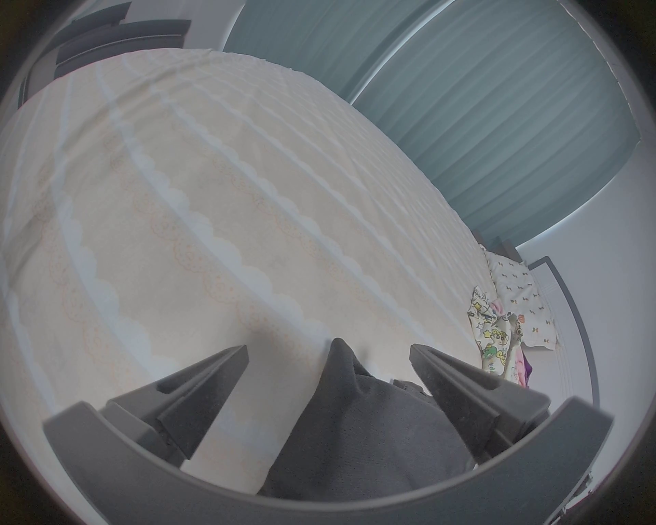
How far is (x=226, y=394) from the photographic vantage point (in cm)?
6.6

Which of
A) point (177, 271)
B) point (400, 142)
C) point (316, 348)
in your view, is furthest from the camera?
point (400, 142)

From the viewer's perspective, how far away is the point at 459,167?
1.013 m

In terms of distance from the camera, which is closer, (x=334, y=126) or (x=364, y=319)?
(x=364, y=319)

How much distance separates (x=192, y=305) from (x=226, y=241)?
1.94 inches

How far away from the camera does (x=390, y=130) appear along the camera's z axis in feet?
3.497

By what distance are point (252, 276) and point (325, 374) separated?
0.270ft

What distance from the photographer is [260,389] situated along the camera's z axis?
8.6 cm

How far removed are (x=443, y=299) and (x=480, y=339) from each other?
162 mm

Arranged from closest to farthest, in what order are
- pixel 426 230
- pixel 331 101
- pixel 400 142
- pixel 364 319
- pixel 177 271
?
pixel 177 271, pixel 364 319, pixel 426 230, pixel 331 101, pixel 400 142

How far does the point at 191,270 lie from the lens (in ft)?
0.305

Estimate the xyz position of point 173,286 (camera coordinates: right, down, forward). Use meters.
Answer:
(-0.090, 0.014, 0.083)

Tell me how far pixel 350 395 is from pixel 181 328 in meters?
0.104

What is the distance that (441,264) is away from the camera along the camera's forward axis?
331 millimetres

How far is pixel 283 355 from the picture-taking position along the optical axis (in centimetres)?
10.3

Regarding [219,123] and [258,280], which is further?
[219,123]

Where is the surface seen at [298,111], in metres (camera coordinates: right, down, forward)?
(-0.062, -0.320, 0.302)

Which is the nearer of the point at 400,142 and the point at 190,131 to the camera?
the point at 190,131

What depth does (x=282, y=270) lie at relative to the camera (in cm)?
13.0

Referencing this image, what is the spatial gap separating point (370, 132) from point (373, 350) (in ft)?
2.470

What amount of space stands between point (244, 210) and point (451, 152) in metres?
1.469

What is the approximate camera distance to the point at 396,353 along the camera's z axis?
155mm

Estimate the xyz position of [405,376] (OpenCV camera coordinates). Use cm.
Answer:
(7.7, 11.2, 14.8)
